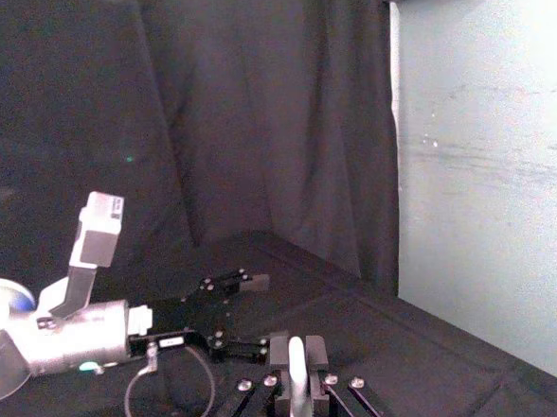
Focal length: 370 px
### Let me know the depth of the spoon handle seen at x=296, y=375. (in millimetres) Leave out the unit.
137

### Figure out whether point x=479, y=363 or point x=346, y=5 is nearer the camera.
point x=479, y=363

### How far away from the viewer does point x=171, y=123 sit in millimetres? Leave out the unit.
734

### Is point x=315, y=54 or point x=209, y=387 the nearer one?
point x=209, y=387

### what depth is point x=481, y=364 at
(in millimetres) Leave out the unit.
427

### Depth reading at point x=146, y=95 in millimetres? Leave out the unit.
692

